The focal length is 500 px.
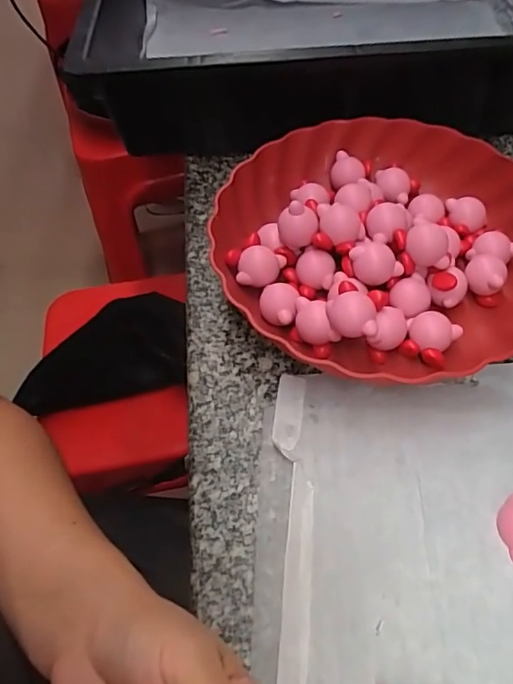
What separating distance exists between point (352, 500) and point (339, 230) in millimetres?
187

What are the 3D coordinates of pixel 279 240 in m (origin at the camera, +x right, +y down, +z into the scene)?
(0.019, -0.073, 0.371)

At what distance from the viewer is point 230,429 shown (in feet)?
1.065

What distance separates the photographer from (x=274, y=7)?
0.644 metres

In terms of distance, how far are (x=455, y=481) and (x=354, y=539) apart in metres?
0.070

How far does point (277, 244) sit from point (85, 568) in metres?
0.241

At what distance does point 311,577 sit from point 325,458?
0.068 metres

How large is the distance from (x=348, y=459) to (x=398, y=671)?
112 millimetres

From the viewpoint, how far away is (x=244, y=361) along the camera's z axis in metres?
0.353

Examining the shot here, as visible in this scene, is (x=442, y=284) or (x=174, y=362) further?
(x=174, y=362)

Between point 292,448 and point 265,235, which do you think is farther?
point 265,235

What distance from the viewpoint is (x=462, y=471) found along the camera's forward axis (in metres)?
0.285

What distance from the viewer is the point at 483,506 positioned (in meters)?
0.275

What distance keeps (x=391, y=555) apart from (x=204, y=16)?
0.653 m

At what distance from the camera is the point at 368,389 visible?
325mm

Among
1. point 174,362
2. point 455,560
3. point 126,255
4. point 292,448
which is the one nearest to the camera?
point 455,560

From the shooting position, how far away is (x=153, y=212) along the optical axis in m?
1.615

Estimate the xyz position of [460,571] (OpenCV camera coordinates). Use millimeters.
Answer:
(111, 126, 259)

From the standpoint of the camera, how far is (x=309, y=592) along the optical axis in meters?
0.259

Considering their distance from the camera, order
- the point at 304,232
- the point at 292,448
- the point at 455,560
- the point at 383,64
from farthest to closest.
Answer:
the point at 383,64 → the point at 304,232 → the point at 292,448 → the point at 455,560

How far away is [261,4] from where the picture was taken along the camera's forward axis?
25.35 inches

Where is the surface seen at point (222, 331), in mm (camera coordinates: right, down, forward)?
(-22, -7, 369)

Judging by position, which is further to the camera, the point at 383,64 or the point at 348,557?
the point at 383,64
